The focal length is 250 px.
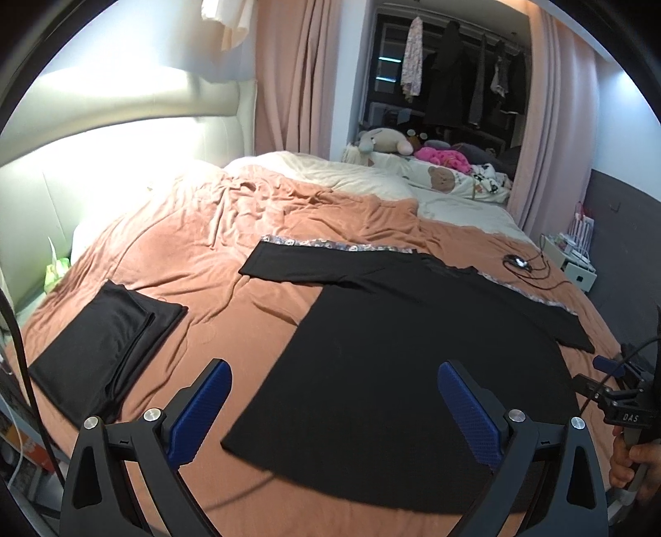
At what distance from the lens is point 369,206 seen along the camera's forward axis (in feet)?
2.99

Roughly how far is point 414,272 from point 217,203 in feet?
1.94

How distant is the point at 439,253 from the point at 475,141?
1627 millimetres

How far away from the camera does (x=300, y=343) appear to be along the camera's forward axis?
0.38 m

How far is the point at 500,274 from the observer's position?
0.66m

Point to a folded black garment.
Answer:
(103, 343)

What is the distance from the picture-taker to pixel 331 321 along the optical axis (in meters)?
0.43

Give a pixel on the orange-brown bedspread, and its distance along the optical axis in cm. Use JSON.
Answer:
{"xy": [198, 256], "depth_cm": 56.4}

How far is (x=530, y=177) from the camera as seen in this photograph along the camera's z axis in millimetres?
1165

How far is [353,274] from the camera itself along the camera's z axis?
22.05 inches

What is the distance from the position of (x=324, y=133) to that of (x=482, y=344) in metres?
1.53

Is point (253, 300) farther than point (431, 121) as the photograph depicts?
No

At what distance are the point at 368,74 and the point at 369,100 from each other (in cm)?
26.2

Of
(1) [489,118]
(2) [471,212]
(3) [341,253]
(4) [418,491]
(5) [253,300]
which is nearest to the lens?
(4) [418,491]

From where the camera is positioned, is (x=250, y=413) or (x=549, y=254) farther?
(x=549, y=254)

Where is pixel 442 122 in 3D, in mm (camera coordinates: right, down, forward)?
(820, -1207, 1491)

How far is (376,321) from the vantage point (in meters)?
0.44

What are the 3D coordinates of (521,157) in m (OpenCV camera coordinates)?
(1.247, -0.841, 1.182)

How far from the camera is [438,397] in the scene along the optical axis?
1.021 ft

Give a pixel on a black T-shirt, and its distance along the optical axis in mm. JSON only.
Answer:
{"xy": [413, 343], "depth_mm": 404}
